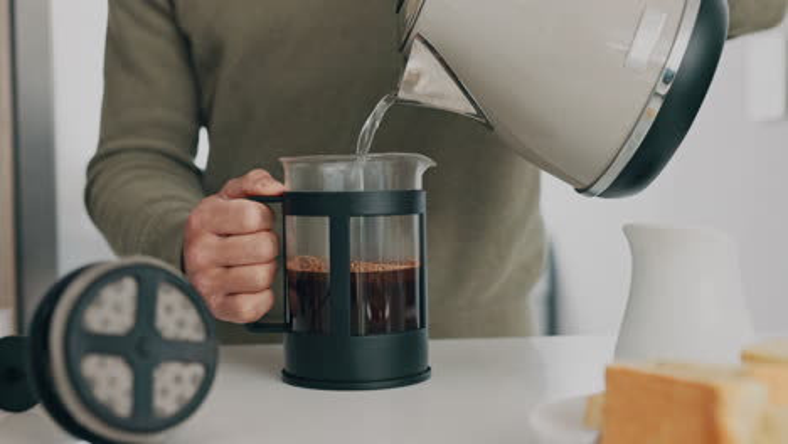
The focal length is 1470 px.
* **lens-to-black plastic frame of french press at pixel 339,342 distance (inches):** 42.6
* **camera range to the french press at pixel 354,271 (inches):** 42.6
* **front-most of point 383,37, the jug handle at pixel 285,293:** jug handle at pixel 285,293
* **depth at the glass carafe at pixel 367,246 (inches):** 42.9
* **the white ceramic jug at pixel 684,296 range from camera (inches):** 39.5
